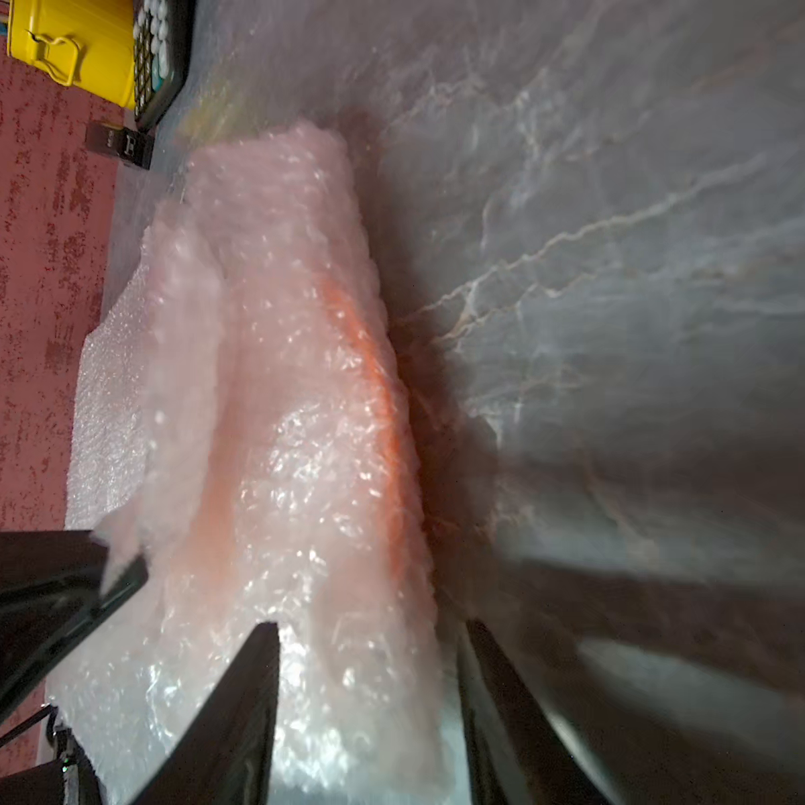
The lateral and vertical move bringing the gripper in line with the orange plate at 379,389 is 0.2 inches to the right and 1.4 inches up.
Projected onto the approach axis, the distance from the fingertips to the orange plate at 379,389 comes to 1.7 inches.
